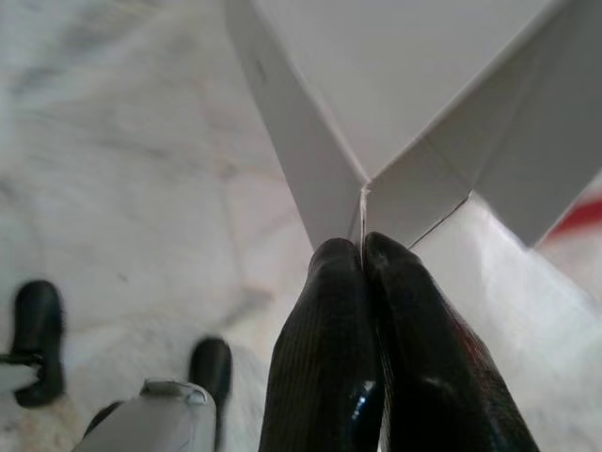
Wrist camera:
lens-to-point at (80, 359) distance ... 0.605 m.
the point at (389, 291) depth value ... 0.067 m.
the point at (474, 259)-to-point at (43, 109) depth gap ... 0.157 m.
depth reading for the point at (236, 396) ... 0.611 m.
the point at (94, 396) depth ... 0.598 m.
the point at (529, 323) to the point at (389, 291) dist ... 0.738 m.
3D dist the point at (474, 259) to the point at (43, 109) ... 0.927 m.
